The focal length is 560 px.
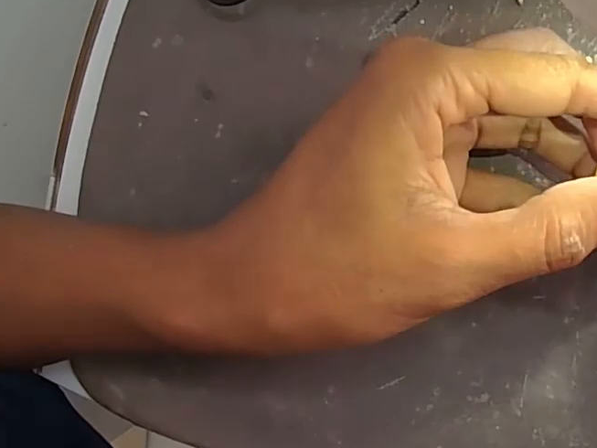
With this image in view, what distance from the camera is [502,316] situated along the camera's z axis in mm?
199

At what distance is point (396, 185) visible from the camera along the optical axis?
0.135m

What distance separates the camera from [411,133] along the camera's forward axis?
0.445 ft

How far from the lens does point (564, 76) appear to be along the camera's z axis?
130mm

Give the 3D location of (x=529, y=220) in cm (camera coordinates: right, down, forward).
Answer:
(5.5, -0.1, 12.6)

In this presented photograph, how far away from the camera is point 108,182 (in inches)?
9.28

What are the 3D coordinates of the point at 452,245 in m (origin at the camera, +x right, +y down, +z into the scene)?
(0.036, 0.005, 0.129)

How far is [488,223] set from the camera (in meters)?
0.129

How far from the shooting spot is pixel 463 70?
0.134m

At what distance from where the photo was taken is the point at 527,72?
0.132 m

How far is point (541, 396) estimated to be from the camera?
0.642 ft
